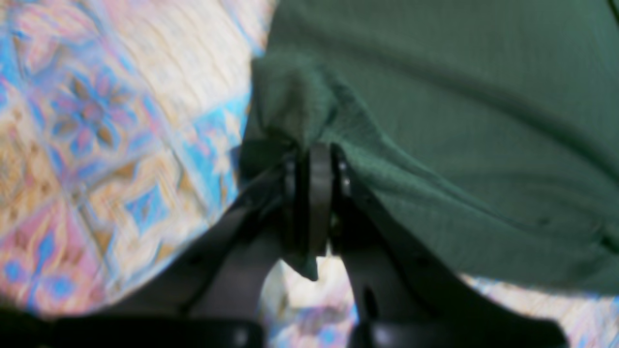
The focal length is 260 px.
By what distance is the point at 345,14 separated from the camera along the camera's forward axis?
24.6 centimetres

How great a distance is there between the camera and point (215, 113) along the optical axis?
0.737 ft

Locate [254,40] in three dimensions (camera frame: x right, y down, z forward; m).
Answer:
(-0.054, -0.122, 0.236)

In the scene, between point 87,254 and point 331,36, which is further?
point 331,36

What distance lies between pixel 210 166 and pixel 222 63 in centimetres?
9.2

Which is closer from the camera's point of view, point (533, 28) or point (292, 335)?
point (292, 335)

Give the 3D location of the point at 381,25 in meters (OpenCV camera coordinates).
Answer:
(0.062, -0.140, 0.241)

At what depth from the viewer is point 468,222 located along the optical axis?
21.9cm

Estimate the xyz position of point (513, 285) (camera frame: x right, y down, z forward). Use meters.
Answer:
(0.171, 0.094, 0.223)

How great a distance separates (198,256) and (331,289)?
0.579 ft

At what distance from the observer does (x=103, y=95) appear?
0.21m

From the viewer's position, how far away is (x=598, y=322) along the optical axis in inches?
9.41

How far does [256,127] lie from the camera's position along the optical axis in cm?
21.8

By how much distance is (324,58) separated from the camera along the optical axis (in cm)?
23.7

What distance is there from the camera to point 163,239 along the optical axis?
0.21 metres

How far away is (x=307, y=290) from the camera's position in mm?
216

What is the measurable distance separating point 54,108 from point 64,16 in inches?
3.22

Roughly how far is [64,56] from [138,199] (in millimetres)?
137

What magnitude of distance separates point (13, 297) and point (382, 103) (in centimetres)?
33.1
